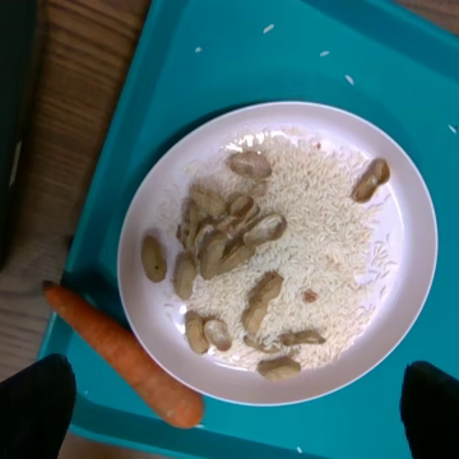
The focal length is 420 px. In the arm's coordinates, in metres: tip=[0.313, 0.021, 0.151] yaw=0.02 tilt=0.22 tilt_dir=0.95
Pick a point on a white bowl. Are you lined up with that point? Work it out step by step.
White bowl: at (236, 386)
Spot straight below the gripper: (203, 221)
Error right in the picture ≈ 0.019 m
Error up in the picture ≈ -0.109 m
Picture right, in the arm's axes = (cos(yaw), sin(yaw)) = (cos(0.02), sin(0.02)) = (1.000, 0.020)
Picture up, in the arm's axes = (-sin(yaw), cos(yaw)) = (-0.020, 1.000)
Move = error right * picture right + error up * picture up = 0.019 * (1.000, 0.020) + (-0.109) * (-0.020, 1.000) = (0.021, -0.109) m
Target = tip + move = (0.313, 0.021) + (0.021, -0.109) = (0.334, -0.088) m
Distance to move = sqrt(0.021^2 + (-0.109)^2) = 0.111 m
Lined up (within 0.02 m)? 0.111 >= 0.02, so no
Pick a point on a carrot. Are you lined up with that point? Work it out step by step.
Carrot: at (171, 399)
Spot straight below the gripper: (203, 221)
Error right in the picture ≈ -0.022 m
Error up in the picture ≈ -0.106 m
Picture right, in the arm's axes = (cos(yaw), sin(yaw)) = (cos(0.02), sin(0.02)) = (1.000, 0.020)
Picture up, in the arm's axes = (-sin(yaw), cos(yaw)) = (-0.020, 1.000)
Move = error right * picture right + error up * picture up = -0.022 * (1.000, 0.020) + (-0.106) * (-0.020, 1.000) = (-0.020, -0.106) m
Target = tip + move = (0.313, 0.021) + (-0.020, -0.106) = (0.293, -0.085) m
Distance to move = sqrt((-0.020)^2 + (-0.106)^2) = 0.108 m
Lined up (within 0.02 m)? 0.108 >= 0.02, so no
